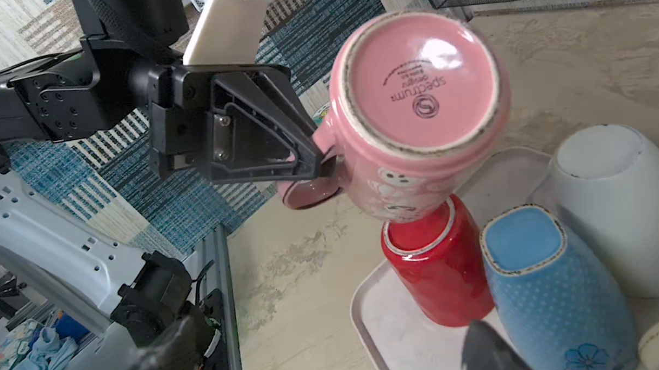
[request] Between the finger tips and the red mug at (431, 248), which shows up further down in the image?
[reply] the finger tips
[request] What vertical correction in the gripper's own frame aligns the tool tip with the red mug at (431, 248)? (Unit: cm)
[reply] down by 13 cm
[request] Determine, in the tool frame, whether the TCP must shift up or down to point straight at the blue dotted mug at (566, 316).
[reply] down
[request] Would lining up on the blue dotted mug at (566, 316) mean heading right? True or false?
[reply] true
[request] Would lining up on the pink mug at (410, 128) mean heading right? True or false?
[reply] true
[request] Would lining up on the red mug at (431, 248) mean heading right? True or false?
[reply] true
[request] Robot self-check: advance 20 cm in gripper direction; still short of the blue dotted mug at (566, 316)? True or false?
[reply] false
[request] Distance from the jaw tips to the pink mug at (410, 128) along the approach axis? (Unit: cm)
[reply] 10 cm
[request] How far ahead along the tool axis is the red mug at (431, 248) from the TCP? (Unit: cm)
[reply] 17 cm
